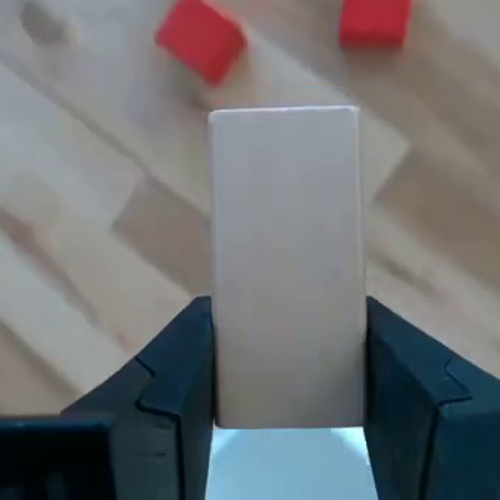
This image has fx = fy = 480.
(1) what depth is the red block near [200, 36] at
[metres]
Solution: In camera coordinates, the red block near [200, 36] has a depth of 0.222 metres.
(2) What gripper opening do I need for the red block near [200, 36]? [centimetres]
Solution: A gripper closing on the red block near [200, 36] needs an opening of about 3.9 centimetres.
